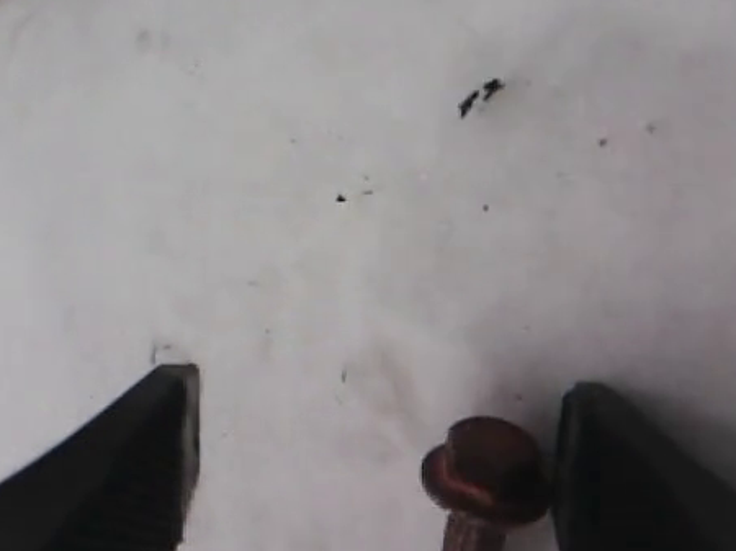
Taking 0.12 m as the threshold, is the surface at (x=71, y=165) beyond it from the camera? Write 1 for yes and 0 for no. 1
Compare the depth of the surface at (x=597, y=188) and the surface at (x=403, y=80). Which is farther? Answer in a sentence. The surface at (x=403, y=80) is further.
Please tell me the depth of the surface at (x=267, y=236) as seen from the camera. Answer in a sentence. I'd say 0.180 m.
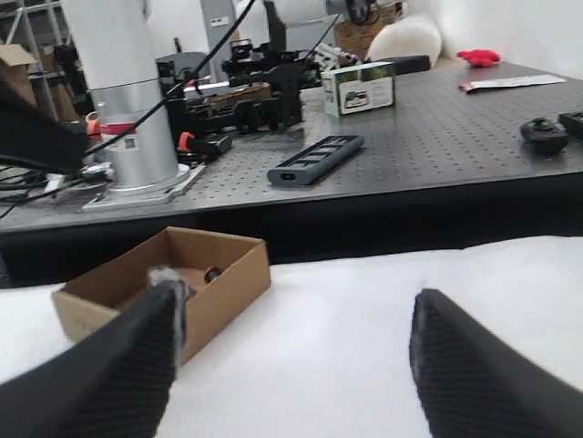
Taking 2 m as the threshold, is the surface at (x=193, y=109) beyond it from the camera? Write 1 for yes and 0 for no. 0
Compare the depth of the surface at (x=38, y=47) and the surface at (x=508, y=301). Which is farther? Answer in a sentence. The surface at (x=38, y=47) is further.
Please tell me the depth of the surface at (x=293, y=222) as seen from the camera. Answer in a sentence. I'd say 0.551 m.
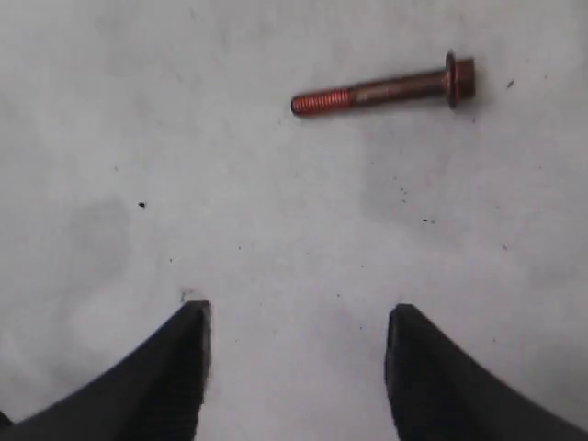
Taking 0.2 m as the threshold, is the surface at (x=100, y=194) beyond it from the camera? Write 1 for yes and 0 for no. 1
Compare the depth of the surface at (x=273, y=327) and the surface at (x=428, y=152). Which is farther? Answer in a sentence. The surface at (x=273, y=327) is further.
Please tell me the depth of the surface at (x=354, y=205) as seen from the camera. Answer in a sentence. I'd say 0.204 m.
